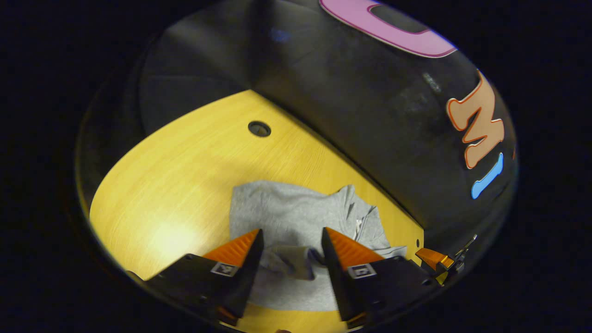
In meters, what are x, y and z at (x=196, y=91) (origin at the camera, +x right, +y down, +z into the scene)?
(-0.268, -0.236, 0.280)

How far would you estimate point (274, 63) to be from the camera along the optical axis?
0.800 feet

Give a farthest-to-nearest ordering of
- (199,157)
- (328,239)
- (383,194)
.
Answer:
(383,194), (199,157), (328,239)

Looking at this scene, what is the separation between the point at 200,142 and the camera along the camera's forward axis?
0.226 m

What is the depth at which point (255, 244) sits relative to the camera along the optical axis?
4.39 inches

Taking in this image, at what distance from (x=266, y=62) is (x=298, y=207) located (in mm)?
346

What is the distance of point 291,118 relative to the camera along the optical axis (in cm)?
39.3

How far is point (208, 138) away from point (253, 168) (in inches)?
4.31

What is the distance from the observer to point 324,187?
12.34 inches

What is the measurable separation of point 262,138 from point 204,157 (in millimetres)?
132

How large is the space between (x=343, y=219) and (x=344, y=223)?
11 mm

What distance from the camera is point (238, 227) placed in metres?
0.179

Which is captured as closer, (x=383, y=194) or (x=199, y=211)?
(x=199, y=211)

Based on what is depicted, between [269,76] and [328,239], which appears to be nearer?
[328,239]

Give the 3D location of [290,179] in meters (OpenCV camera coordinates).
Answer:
(-0.010, 0.023, 0.283)

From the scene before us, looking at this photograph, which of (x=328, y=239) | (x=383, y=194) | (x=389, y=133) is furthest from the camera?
(x=383, y=194)

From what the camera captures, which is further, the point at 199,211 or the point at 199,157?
the point at 199,157

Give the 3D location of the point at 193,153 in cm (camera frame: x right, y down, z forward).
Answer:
(-17.6, -3.0, 20.8)

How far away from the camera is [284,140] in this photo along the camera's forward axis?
333 millimetres

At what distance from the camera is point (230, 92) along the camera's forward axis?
32.9 centimetres

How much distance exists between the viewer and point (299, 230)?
21.0 cm

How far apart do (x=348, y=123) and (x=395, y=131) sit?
111mm

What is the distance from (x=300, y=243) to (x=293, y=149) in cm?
22.2
